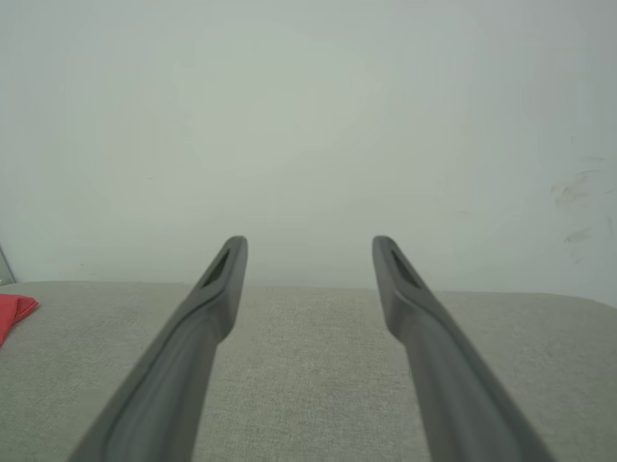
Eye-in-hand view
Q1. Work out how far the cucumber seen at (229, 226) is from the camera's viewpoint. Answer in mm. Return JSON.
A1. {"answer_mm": null}

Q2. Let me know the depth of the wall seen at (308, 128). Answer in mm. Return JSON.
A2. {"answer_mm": 592}

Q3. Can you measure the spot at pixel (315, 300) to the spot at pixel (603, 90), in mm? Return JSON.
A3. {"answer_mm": 589}

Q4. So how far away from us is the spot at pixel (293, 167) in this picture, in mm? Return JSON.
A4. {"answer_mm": 622}

